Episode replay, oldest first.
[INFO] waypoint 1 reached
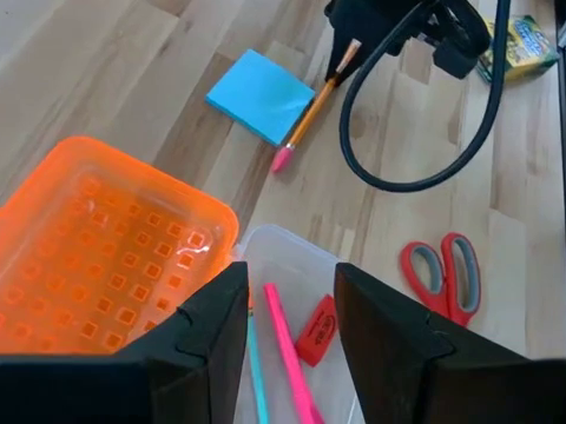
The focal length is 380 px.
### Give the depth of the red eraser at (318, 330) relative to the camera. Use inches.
10.9 inches

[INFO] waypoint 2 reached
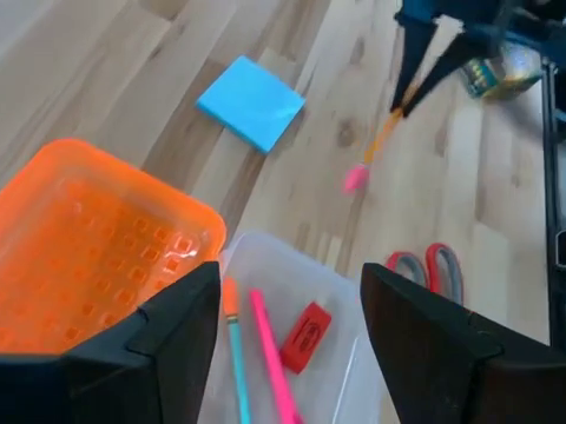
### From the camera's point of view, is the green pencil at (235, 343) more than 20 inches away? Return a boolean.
False

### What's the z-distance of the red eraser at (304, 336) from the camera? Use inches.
11.0 inches

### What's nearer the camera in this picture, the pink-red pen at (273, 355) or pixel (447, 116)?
The pink-red pen at (273, 355)

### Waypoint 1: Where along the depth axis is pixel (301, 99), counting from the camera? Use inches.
14.3 inches

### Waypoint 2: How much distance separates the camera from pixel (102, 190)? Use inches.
10.8 inches

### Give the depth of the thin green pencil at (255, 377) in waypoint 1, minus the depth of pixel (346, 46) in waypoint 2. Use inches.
-7.2 inches

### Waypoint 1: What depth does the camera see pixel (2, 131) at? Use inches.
10.7 inches

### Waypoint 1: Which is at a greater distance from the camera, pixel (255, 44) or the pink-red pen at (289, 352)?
Pixel (255, 44)

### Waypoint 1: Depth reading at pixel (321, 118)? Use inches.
14.6 inches

